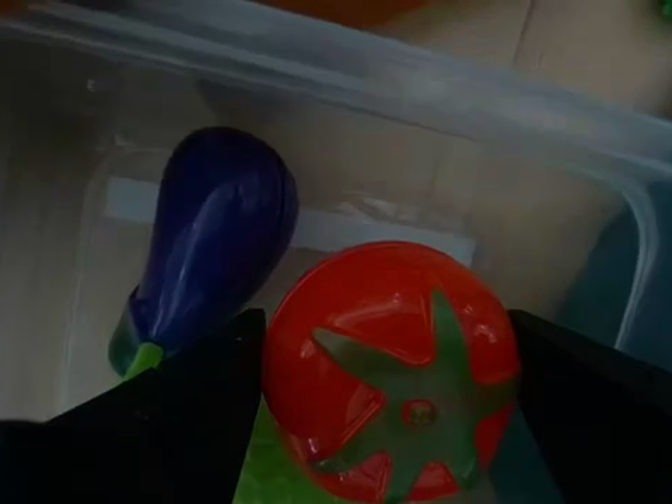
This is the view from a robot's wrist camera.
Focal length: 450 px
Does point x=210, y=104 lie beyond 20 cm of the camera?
no
